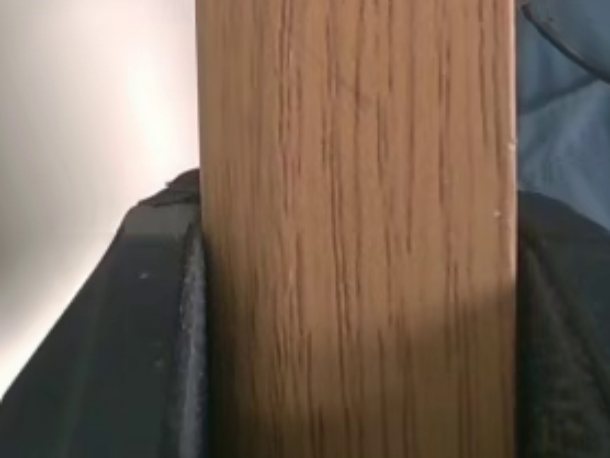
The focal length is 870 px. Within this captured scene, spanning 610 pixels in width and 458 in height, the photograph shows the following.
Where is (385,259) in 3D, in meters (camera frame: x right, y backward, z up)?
(0.007, -0.074, -0.002)

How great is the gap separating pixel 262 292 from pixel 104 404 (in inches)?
0.71

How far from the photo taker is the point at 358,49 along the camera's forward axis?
73 millimetres

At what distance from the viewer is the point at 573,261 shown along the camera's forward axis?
0.241 feet

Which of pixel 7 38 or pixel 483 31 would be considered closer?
pixel 483 31

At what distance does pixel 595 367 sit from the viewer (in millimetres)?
63

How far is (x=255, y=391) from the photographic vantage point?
0.077 m

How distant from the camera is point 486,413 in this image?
0.249 ft

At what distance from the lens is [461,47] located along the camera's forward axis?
0.073 meters

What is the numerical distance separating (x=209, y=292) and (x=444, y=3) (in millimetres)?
34

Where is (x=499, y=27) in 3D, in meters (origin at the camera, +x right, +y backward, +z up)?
(0.017, -0.073, 0.017)

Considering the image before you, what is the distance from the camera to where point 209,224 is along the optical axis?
3.15 inches

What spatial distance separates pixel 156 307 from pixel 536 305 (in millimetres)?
31

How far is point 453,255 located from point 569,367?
13 mm

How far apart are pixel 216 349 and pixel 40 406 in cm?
2.0

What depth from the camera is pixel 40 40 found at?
24.5 centimetres

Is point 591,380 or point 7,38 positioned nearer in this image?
point 591,380

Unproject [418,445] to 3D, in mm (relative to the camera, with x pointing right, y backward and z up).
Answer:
(9, -76, -18)

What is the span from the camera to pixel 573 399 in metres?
0.065

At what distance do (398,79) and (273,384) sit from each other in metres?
0.028
